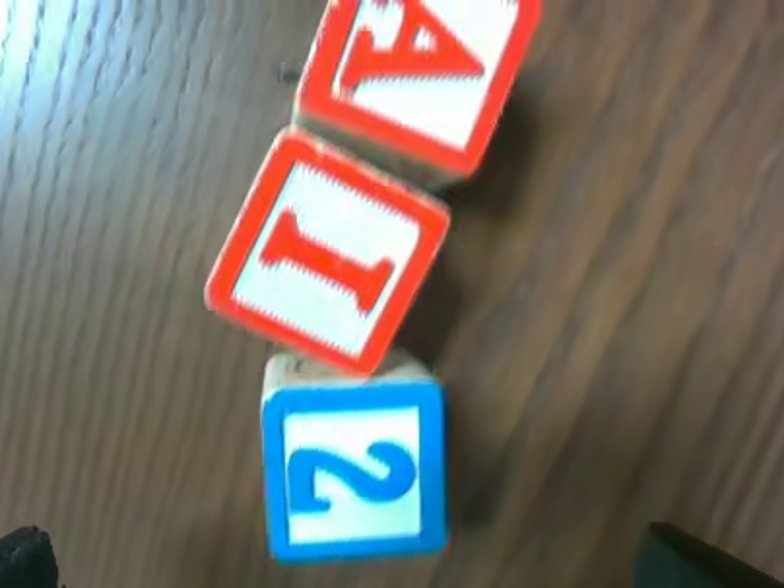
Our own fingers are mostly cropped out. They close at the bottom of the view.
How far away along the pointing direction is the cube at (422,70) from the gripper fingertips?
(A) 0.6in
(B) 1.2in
B

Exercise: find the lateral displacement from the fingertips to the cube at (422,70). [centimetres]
right 1.3cm

